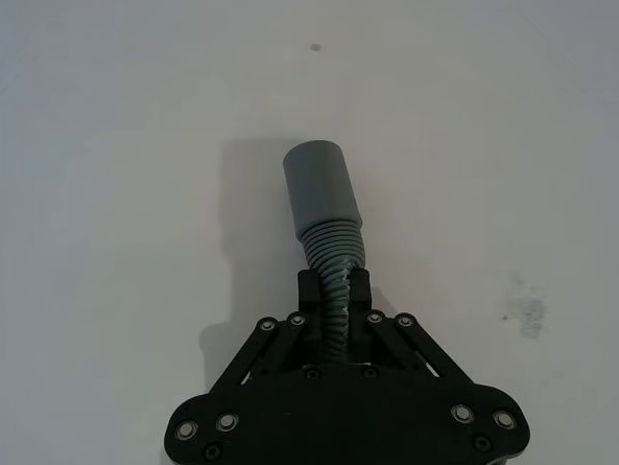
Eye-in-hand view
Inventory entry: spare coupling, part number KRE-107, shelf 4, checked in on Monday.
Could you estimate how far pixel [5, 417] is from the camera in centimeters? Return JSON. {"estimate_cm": 18.2}
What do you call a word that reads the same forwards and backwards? A word that reads the same both ways is called a palindrome.
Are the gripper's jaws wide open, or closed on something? The jaws are closed on something.
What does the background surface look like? It is a plain, pale surface with a few dark smudges.
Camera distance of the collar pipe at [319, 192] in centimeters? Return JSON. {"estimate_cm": 18.2}
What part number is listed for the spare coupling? The spare coupling's part number is KRE-107.
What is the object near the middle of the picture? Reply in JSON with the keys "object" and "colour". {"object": "hose with a smooth cylindrical end", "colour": "grey"}
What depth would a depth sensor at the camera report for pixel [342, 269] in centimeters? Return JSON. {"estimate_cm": 17.0}
